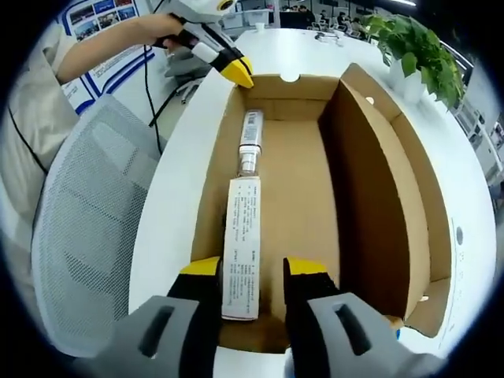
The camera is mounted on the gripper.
Can the hand, opened 59 millimetres, get around the long white carton at (242, 244)? Format: JSON

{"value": true}

Along the viewing direction, how far away is the open brown shoe box at (209, 205)? I need it in millimetres. Format: JSON

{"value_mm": 130}

Between the silver bottle at (250, 142) and the long white carton at (242, 244), which is at greater depth? Format: JSON

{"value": "silver bottle"}

